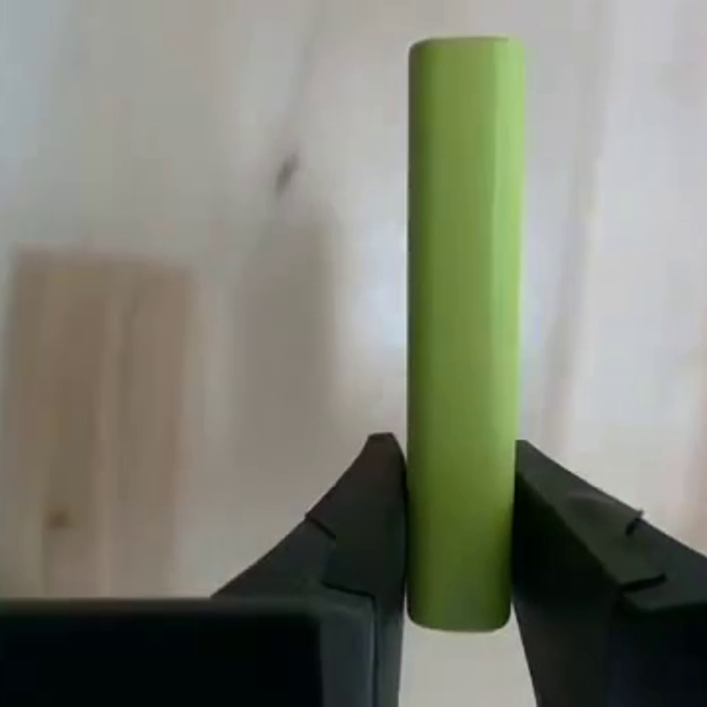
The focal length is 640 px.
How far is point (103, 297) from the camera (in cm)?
13.9
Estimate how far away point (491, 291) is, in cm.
8.5
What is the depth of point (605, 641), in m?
0.065
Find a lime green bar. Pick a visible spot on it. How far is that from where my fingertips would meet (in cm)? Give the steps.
Where the fingertips would meet: pixel (455, 467), depth ≈ 10.9 cm
Lime green bar: pixel (464, 69), depth ≈ 7.9 cm
Forward = object depth − fingertip depth = 7.9 − 10.9 = -3.0 cm
Right of the fingertips ≈ -0.2 cm
Down from the fingertips ≈ -5.4 cm
Distance = √(forward² + right² + down²) = √((-3.0)² + (-0.2)² + (-5.4)²) = 6.2 cm
